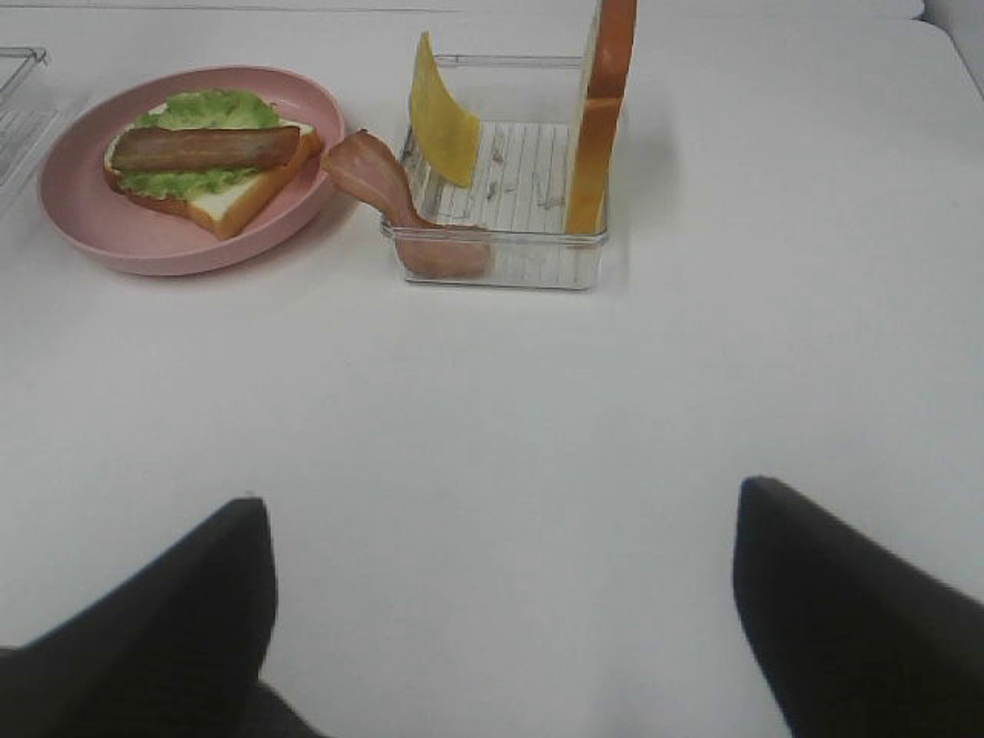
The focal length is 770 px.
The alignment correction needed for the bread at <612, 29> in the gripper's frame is 69 millimeters right and 80 millimeters up.
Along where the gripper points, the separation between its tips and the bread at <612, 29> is 329 millimeters.
